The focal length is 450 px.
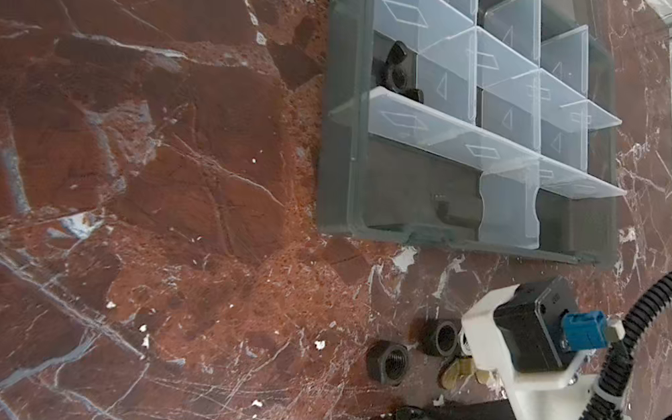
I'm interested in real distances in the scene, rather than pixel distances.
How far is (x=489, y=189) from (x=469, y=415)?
0.521ft

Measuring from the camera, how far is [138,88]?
0.751ft

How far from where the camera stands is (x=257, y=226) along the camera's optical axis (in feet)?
0.822

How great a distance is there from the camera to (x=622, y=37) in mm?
531

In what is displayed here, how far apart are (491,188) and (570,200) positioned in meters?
0.143

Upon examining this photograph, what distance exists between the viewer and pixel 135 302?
22.0cm

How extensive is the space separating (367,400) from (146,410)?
0.118m

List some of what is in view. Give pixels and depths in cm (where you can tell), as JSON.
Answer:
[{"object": "case", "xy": [352, 160], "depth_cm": 23.0}, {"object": "black nut", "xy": [394, 74]}]

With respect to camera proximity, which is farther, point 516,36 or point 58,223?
point 516,36

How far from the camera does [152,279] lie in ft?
0.734

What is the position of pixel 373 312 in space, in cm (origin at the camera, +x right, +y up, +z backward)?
(2.6, -6.1, -28.4)

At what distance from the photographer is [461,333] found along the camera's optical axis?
0.309 metres

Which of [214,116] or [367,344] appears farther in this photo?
[367,344]

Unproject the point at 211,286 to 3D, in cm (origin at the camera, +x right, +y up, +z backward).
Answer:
(-5.6, -3.5, -23.6)

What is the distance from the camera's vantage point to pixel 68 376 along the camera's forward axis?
206 mm

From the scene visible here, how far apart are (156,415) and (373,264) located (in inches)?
5.24

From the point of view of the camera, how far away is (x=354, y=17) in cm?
24.5

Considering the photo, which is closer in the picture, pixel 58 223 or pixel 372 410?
pixel 58 223
